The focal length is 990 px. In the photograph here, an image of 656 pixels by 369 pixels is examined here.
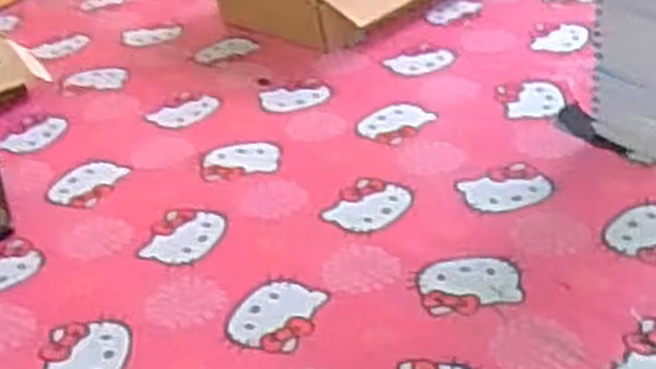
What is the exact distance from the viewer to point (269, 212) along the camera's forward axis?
0.92 m

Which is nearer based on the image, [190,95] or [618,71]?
[618,71]

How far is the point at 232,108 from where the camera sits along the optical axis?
3.671ft

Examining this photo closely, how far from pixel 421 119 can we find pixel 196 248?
0.28 meters

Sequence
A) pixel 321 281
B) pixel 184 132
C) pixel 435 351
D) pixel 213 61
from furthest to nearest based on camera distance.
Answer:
pixel 213 61, pixel 184 132, pixel 321 281, pixel 435 351

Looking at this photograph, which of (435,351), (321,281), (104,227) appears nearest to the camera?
(435,351)

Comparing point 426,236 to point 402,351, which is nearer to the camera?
point 402,351

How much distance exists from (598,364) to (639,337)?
1.62 inches

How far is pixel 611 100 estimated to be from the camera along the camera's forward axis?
35.25 inches

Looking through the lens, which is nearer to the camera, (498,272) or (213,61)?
(498,272)

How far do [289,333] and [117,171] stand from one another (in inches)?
13.49

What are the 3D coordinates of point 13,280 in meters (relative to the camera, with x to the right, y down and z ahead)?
(-0.274, 0.084, 0.901)

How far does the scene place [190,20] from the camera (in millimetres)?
1378

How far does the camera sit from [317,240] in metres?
0.87

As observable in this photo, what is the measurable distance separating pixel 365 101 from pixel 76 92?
36.8 cm

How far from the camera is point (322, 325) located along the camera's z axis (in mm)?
767

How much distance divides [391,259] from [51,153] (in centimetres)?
43.6

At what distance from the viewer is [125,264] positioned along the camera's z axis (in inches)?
34.79

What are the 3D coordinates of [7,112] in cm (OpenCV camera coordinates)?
(-36.9, -8.4, 118.3)

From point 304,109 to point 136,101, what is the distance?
21.7cm

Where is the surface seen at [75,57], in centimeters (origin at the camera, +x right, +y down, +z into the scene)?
(-32.2, -16.2, 129.9)

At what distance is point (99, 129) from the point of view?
1.13m

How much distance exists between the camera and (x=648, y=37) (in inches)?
32.70
